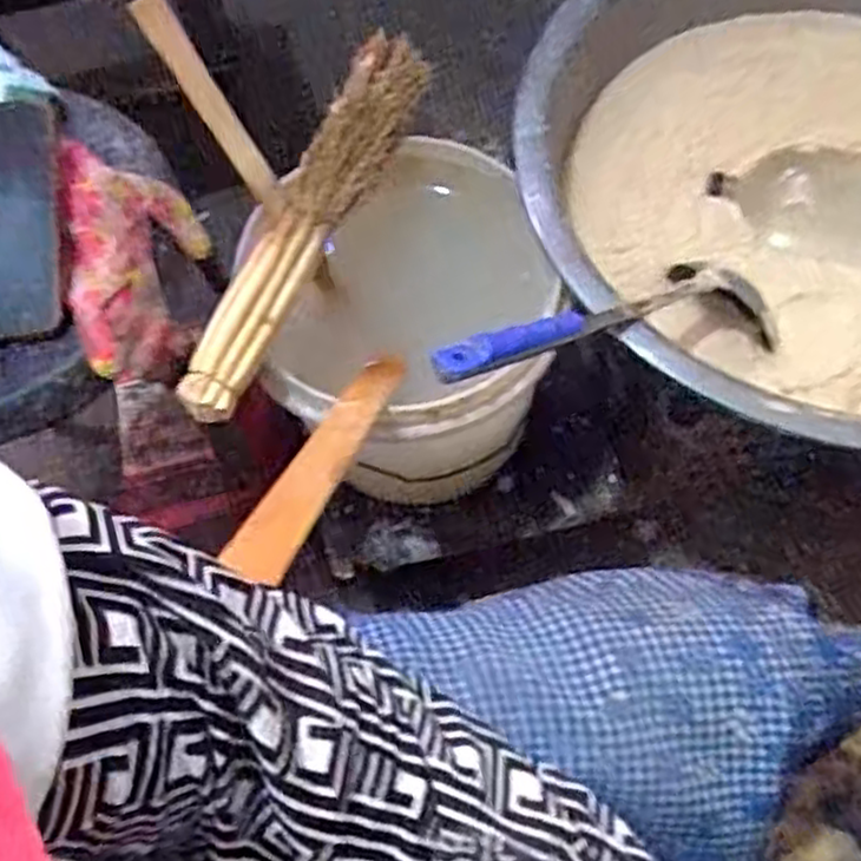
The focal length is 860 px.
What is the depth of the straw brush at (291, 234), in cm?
64.0
